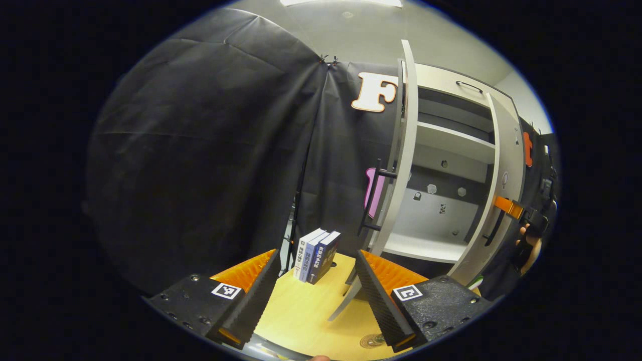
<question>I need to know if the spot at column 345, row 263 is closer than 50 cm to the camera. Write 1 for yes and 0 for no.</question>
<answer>0</answer>
